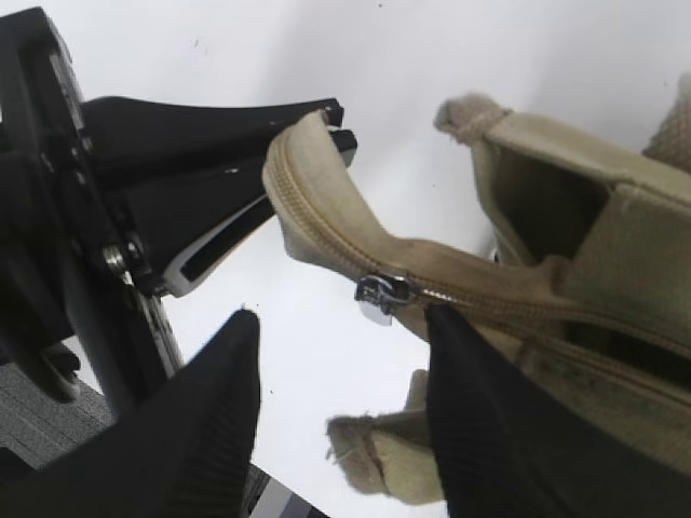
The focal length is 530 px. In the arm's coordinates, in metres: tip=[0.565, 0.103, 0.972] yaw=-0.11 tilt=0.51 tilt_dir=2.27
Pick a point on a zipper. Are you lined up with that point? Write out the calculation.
Zipper: at (325, 231)
Spot straight below the gripper: (463, 256)
Gap right in the picture ≈ -0.005 m
Gap up in the picture ≈ 0.028 m
Picture right, in the arm's axes = (cos(yaw), sin(yaw)) = (cos(-0.11), sin(-0.11)) = (0.994, -0.110)
Picture up, in the arm's axes = (-sin(yaw), cos(yaw)) = (0.110, 0.994)
Move = gap right · picture right + gap up · picture up = -0.005 · (0.994, -0.110) + 0.028 · (0.110, 0.994) = (-0.002, 0.028) m
Target = tip + move = (0.565, 0.103) + (-0.002, 0.028) = (0.563, 0.131) m
Length of the move = √((-0.002)² + 0.028²) = 0.028 m
Lined up (within 0.02 m)? 0.028 ≥ 0.02, so no
